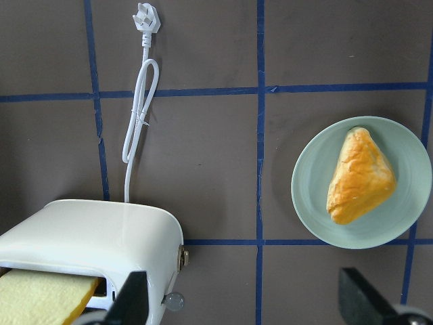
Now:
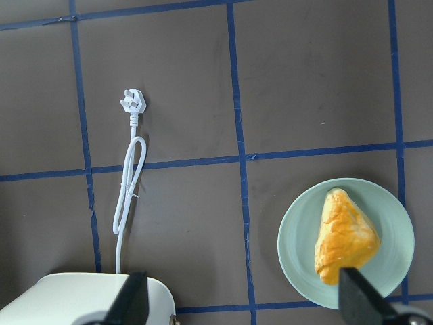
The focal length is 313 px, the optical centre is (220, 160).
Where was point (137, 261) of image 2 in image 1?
[146, 191]
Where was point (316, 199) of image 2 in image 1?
[335, 138]
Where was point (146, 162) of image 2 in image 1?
[158, 88]
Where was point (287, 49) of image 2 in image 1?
out of view
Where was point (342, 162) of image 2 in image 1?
[367, 101]
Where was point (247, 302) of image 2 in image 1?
[254, 238]
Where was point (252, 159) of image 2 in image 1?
[272, 91]
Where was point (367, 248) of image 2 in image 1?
[383, 189]
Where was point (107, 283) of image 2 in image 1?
[116, 211]
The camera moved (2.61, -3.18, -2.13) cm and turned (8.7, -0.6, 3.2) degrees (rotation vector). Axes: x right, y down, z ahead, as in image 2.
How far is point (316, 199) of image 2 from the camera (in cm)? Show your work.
Same point in image 1: (335, 138)
Lens distortion: small
Corrected for the turn = (335, 138) rotated by (-8.7, 0.6, -3.2) degrees = (339, 179)
Parallax in x = 339 - 316 = 23 px
Pixels from centre = 339 - 220 = 119 px
Depth = (focal length · move right - pixels from centre · move ahead) / parallax = (313 · 2.61 - 119 · (-2.13)) / 23 = (816.93 - (-253.47)) / 23 = 1070.4 / 23 = 46.5 cm
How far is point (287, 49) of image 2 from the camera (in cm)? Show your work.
Same point in image 1: out of view, so can't triangulate
Depth by eye ≈ 46.2 cm
